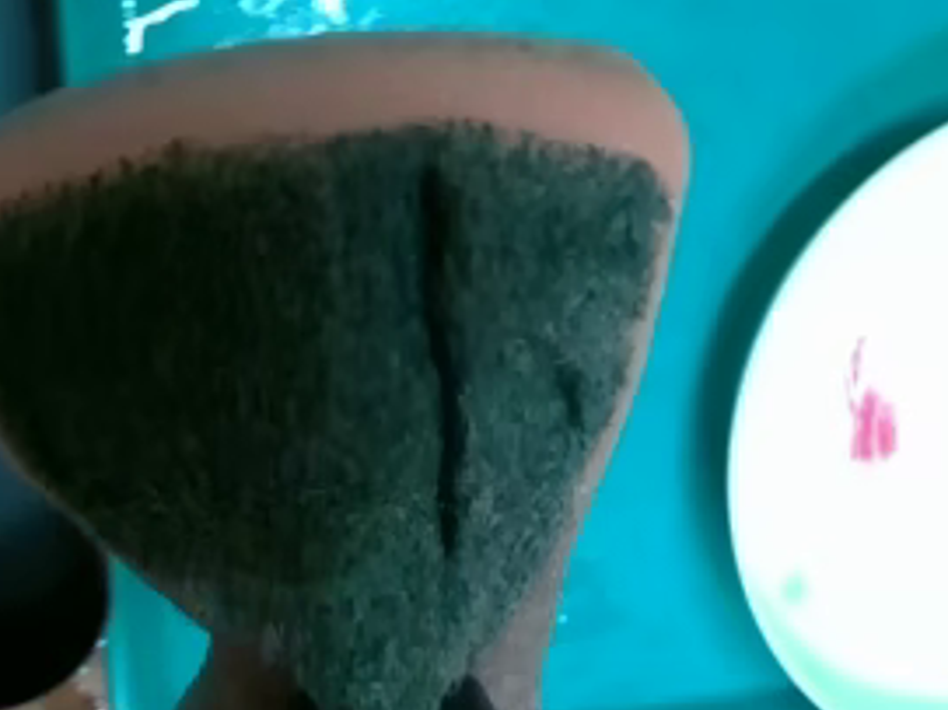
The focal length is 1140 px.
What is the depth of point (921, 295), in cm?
29.9
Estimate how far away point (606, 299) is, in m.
0.083
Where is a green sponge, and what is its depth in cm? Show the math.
Position in the image: (285, 341)
Edge pixels: (126, 558), (513, 135)
Apparent size = sqrt((513 - 126)^2 + (558 - 135)^2) = 573 px
Real size ≈ 4.1 cm
Depth = focal length * real size / apparent size = 1140 * 4.1 / 573 = 8.2 cm
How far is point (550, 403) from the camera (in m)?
0.082
